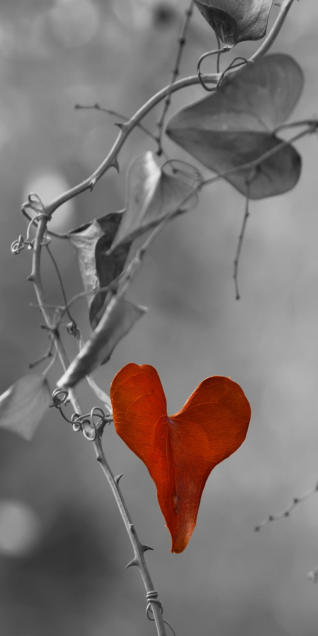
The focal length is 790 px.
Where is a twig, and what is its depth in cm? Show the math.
Location: (239, 249)
Opposite edges: (235, 298), (247, 197)
Apparent size = sqrt((247 - 235)^2 + (298 - 197)^2) = 102 px
Real size ≈ 3.6 cm
Distance from the camera = focal length * real size / apparent size = 790 * 3.6 / 102 = 27.9 cm
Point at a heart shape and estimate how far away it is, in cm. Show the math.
Location: (178, 438)
Opposite edges: (152, 367), (186, 545)
Apparent size = sqrt((186 - 152)^2 + (545 - 367)^2) = 181 px
Real size ≈ 6.8 cm
Distance from the camera = focal length * real size / apparent size = 790 * 6.8 / 181 = 29.7 cm
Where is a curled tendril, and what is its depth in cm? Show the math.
Location: (81, 420)
Opposite edges: (52, 396), (102, 430)
Apparent size = sqrt((102 - 52)^2 + (430 - 396)^2) = 60 px
Real size ≈ 2.3 cm
Distance from the camera = focal length * real size / apparent size = 790 * 2.3 / 60 = 30.3 cm
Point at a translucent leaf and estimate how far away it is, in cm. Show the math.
Location: (246, 126)
Opposite edges: (219, 174), (284, 55)
Apparent size = sqrt((284 - 219)^2 + (174 - 55)^2) = 136 px
Real size ≈ 4.4 cm
Distance from the camera = focal length * real size / apparent size = 790 * 4.4 / 136 = 25.6 cm
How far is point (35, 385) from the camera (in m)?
0.261
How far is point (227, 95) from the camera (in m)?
0.252
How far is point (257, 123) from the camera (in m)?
0.256
